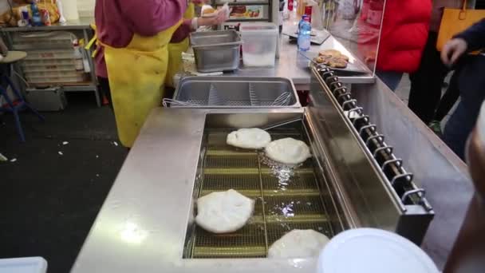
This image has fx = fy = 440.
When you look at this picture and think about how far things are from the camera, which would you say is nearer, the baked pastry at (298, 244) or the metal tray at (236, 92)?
baked pastry
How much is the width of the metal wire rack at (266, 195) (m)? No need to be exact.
0.5
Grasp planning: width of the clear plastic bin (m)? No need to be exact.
0.2
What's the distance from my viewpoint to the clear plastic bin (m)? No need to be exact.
2.2
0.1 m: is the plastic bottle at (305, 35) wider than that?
no
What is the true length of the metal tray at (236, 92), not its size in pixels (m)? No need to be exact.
0.5
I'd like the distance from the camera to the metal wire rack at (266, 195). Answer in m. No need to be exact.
1.4
